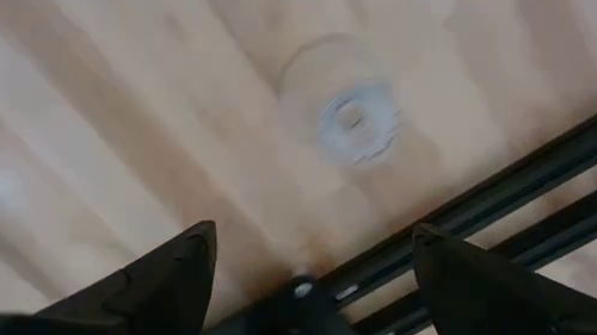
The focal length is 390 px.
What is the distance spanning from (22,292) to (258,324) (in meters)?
0.18

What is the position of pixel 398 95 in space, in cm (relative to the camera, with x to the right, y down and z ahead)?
(6.1, -4.4, 24.3)

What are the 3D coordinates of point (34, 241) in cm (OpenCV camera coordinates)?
(-18.8, 5.3, 26.3)

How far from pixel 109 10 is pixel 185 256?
198 mm

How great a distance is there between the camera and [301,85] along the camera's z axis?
238 millimetres

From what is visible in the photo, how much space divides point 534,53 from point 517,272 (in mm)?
211

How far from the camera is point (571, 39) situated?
23.9cm

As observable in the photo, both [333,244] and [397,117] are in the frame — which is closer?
[397,117]

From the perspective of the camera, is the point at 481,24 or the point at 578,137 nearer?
the point at 481,24

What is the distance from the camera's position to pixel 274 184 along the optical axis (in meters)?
0.26

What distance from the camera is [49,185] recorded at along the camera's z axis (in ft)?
0.82

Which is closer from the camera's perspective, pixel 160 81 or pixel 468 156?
pixel 160 81

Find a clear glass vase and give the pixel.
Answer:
(350,113)

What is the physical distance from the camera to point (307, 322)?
0.902ft

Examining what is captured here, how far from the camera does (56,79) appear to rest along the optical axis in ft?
0.76

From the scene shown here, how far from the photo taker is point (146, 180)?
253 mm

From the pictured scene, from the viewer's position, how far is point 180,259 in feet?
0.25

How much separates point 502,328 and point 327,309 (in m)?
0.22
